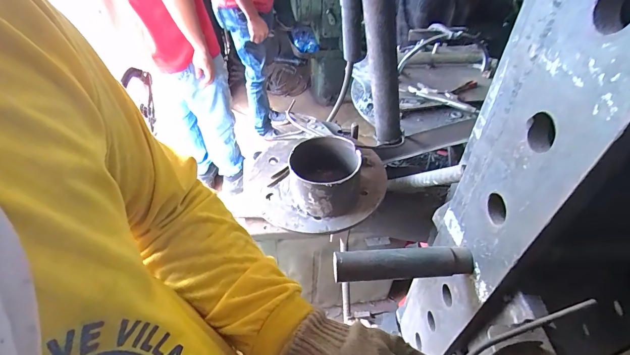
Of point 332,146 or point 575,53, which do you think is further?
point 332,146

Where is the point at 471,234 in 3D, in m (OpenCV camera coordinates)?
(0.178, 0.065, 0.379)

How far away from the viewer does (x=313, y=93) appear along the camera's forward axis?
2318 millimetres

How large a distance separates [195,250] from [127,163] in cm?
10.9

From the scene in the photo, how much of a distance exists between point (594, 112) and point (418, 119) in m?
0.588

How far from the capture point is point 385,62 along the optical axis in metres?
0.556

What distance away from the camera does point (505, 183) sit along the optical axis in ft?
1.031

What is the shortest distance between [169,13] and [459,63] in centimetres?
85.8

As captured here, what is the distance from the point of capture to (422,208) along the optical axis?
24.98 inches

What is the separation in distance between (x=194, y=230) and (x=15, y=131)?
0.188 metres

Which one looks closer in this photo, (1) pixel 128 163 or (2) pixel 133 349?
(2) pixel 133 349

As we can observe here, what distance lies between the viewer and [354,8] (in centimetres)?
52.9

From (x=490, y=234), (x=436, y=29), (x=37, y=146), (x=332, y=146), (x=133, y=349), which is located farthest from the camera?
(x=436, y=29)

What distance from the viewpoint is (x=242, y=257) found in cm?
31.9

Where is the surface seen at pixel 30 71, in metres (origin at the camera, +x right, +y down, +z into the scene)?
(-0.136, -0.051, 0.160)

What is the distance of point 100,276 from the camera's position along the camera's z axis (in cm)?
16.3

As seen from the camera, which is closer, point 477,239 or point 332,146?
point 477,239

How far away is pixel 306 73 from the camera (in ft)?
7.628

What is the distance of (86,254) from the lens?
0.523 feet

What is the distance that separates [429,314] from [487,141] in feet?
1.065

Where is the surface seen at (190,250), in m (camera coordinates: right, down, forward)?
(-0.116, 0.068, 0.313)

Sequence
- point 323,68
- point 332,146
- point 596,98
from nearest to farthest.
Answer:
point 596,98 → point 332,146 → point 323,68

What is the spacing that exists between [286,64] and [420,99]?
1851mm
